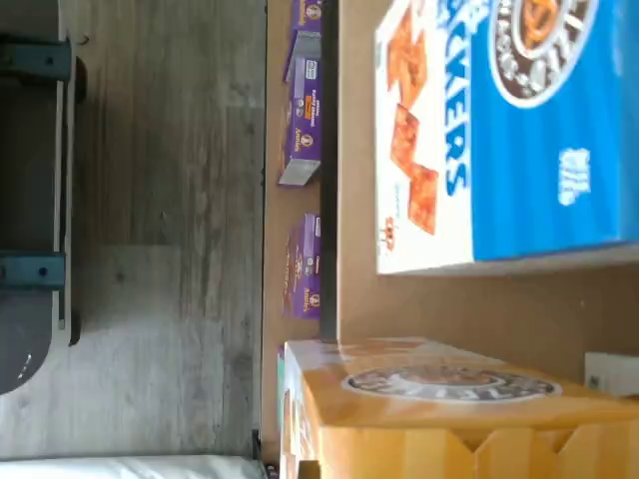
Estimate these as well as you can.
The distance between the lens and the blue carton at (519, 130) is 17.7 centimetres.
The point at (387, 250) lies at roughly 31.3 centimetres from the camera.
Measured from the camera, the point at (185, 432) is 99.2 centimetres away.
From where the picture was taken, the point at (483, 24) is about 20.3 centimetres away.
In camera coordinates, the point at (56, 384) has a depth of 96.5 centimetres.
The point at (132, 231) sits 100.8 centimetres from the camera.
In camera coordinates, the point at (381, 111) has a depth of 32.3 centimetres.
The camera depth at the point at (347, 254) is 33.5 centimetres.
